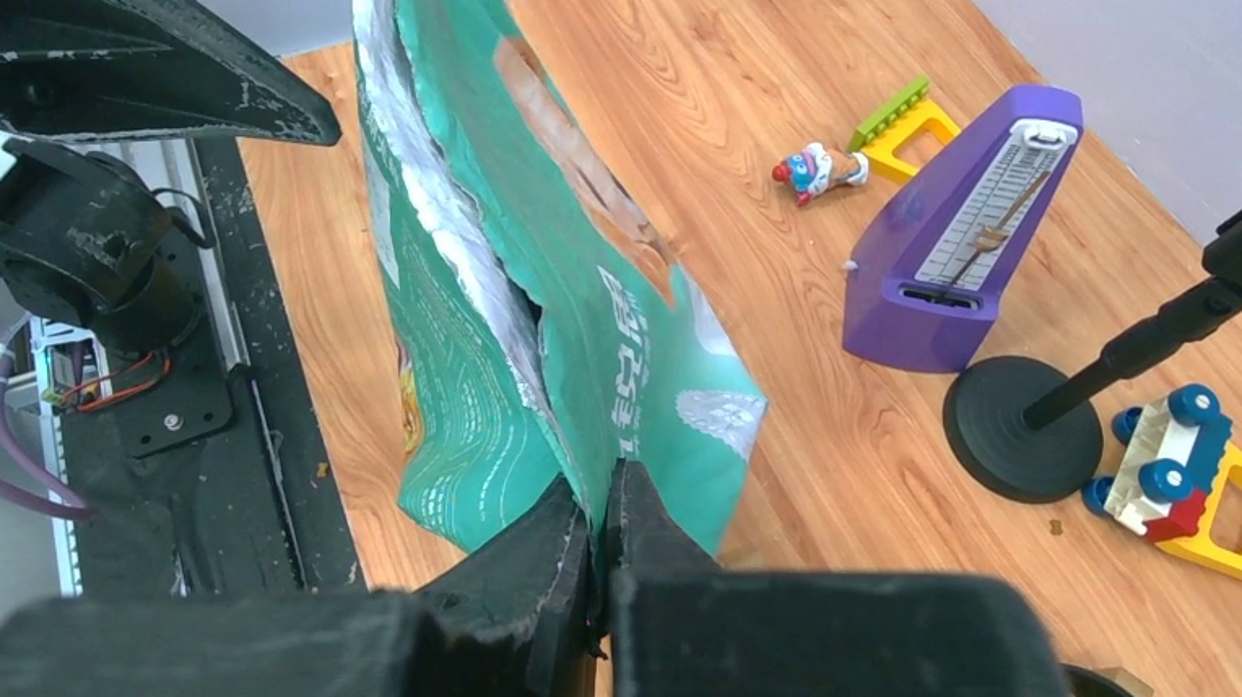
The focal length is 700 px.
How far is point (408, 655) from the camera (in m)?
0.04
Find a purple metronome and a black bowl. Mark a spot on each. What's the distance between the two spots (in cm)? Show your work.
Purple metronome: pixel (946, 236), depth ≈ 43.2 cm
Black bowl: pixel (1096, 689), depth ≈ 38.6 cm
Gap in the image plane ≈ 27.1 cm
Depth gap = 43.2 - 38.6 = 4.6 cm
Straight-line distance = √(gap in the image plane² + depth gap²) = √(27.1² + 4.6²) = 27.5 cm
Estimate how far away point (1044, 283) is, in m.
0.56
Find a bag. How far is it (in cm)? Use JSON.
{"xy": [574, 369], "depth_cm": 12.9}
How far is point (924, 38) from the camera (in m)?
0.68
